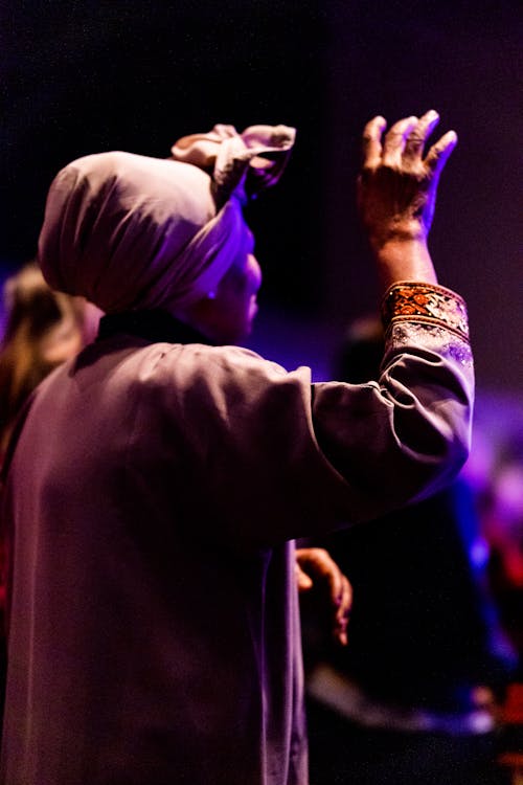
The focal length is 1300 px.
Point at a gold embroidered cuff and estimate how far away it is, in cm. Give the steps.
Position in the image: (425, 307)
Endpoints: (383, 298), (467, 316)
Size in the image = √((467 − 383)² + (316 − 298)²) = 86 px
True size ≈ 9.0 cm
Depth = focal length × true size / size in the image = 1300 × 9.0 / 86 = 136.0 cm
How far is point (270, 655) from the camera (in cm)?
144.6
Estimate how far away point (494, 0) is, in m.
1.730
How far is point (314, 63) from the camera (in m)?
2.010
